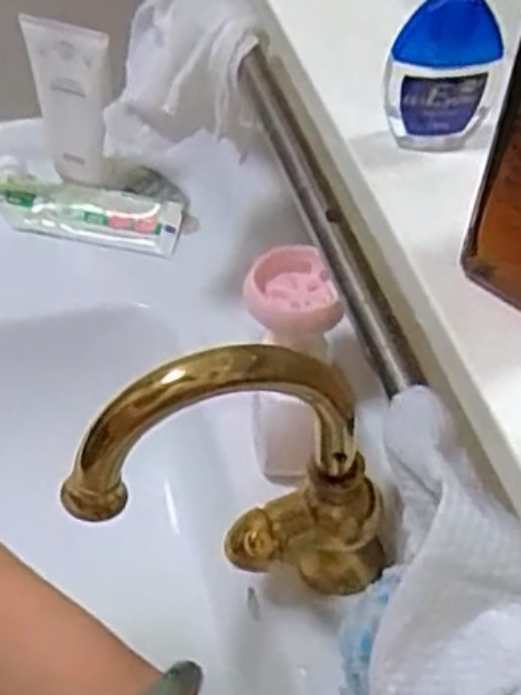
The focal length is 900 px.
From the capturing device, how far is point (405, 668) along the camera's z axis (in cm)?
29.9

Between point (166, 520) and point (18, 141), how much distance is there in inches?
14.88

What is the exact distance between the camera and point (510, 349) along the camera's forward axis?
10.59 inches

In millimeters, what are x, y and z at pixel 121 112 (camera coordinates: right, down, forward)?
(-92, -154, 609)

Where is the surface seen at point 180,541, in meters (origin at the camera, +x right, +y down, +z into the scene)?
(-0.064, 0.156, 0.716)

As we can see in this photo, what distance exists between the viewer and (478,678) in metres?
0.281

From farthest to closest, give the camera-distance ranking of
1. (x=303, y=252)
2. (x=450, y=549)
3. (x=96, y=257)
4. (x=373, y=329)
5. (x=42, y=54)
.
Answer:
(x=96, y=257), (x=42, y=54), (x=303, y=252), (x=373, y=329), (x=450, y=549)

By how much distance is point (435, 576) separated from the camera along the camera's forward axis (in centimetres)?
28.4

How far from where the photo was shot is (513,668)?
0.276m

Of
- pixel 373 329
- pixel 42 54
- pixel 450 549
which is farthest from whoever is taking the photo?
pixel 42 54

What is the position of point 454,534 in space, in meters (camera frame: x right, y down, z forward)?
(0.062, 0.059, 0.281)

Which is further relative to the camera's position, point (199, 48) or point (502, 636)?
point (199, 48)

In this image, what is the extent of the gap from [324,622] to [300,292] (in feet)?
0.732

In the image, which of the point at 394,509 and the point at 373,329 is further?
the point at 394,509

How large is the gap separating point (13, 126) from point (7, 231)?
0.328ft

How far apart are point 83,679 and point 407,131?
233 millimetres

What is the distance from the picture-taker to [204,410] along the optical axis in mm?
705

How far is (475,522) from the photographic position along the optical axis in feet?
0.924

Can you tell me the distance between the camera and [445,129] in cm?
32.3

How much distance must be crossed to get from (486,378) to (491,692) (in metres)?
0.101

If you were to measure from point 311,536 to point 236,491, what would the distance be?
0.164 m

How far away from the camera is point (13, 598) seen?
0.333 metres

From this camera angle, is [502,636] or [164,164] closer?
[502,636]
